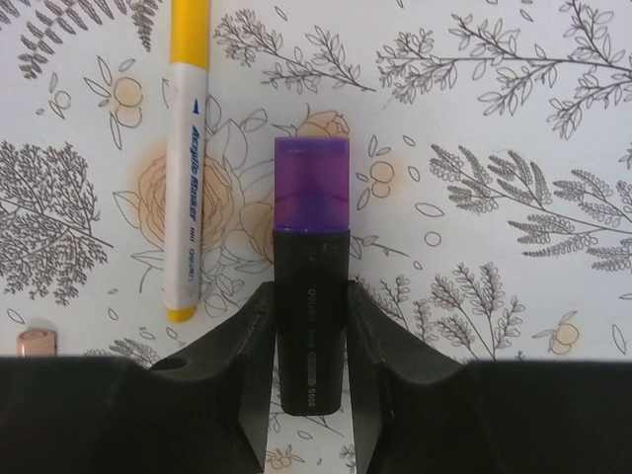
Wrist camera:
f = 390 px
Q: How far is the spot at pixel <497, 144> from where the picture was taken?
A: Roughly 14.3 cm.
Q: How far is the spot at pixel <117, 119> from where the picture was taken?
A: Roughly 14.1 cm.
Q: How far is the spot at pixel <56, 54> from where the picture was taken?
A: Roughly 13.7 cm.
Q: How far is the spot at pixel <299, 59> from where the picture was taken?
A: Roughly 13.8 cm.
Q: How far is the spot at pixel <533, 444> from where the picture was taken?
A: Roughly 3.0 cm.
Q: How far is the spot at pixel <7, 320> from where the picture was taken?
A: Roughly 15.6 cm.
